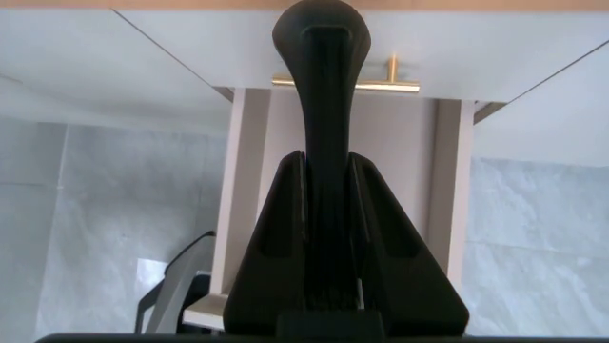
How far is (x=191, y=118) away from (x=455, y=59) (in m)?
0.529

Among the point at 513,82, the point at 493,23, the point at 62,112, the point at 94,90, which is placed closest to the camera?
the point at 493,23

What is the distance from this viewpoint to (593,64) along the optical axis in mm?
271

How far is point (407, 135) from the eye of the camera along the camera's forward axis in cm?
58.0

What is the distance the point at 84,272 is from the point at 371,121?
1.135m

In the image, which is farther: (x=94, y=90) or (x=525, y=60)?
(x=94, y=90)

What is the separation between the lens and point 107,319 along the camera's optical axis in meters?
1.079

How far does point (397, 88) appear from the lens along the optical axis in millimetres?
340

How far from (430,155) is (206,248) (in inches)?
21.92

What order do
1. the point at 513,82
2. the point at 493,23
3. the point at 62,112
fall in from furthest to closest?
the point at 62,112
the point at 513,82
the point at 493,23

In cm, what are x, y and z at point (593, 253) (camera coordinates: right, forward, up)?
(78.3, 83.3, -22.7)

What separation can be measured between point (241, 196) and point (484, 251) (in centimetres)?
74.3

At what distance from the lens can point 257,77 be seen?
1.243 feet

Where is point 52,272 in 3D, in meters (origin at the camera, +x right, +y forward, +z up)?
(-0.908, 1.118, -0.374)

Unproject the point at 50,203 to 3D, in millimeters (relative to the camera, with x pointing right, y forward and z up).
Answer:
(-892, 1090, -118)

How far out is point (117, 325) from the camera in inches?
42.25

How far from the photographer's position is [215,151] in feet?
3.344

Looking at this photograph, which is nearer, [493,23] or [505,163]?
[493,23]

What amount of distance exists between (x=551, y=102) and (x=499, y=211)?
1.966ft

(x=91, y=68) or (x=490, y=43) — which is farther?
(x=91, y=68)

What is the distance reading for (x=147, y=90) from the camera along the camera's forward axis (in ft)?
1.545

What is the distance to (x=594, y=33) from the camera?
8.83 inches

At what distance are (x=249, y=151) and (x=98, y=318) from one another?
1.002 m
